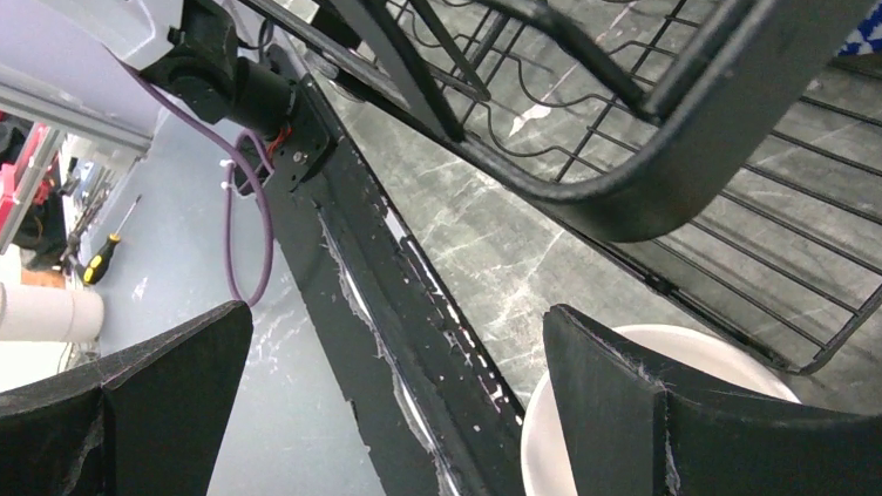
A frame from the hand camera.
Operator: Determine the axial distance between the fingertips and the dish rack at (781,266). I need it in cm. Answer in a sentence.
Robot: Ignoring sideways offset, the dish rack at (781,266) is ahead of the fingertips along the approach axis by 7 cm.
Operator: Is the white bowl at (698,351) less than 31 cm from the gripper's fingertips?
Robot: Yes.
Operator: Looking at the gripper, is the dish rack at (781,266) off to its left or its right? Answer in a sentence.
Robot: To bring the tool in line with the dish rack at (781,266), nudge it right.
